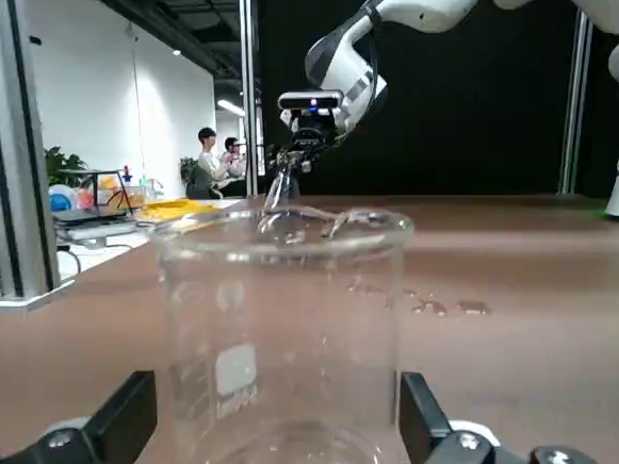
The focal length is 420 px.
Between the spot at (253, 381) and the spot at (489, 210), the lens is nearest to the spot at (253, 381).
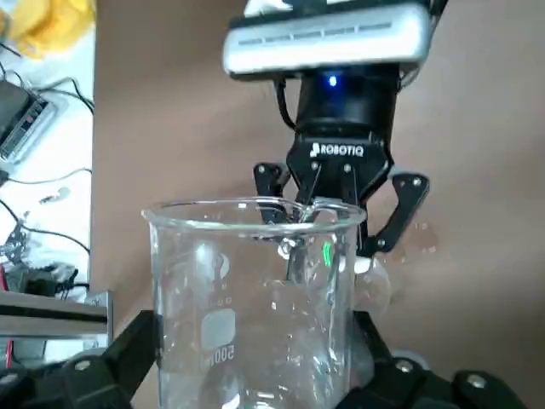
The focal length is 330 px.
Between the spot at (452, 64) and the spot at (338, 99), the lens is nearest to the spot at (338, 99).
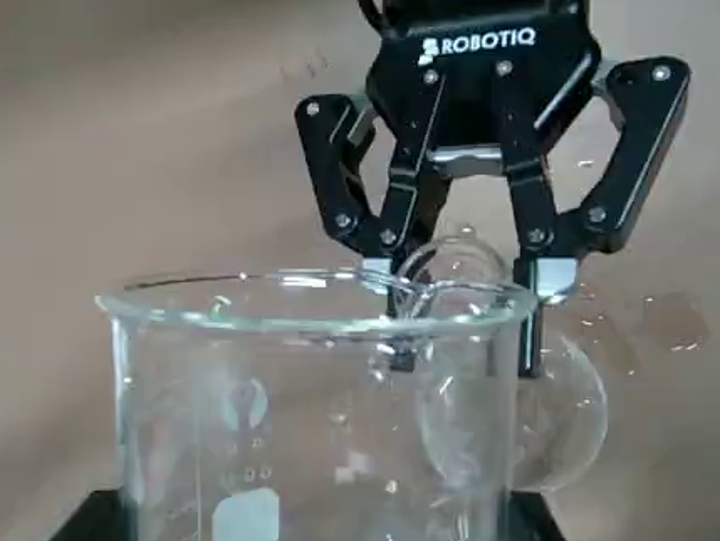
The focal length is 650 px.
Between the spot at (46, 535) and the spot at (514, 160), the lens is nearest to the spot at (514, 160).
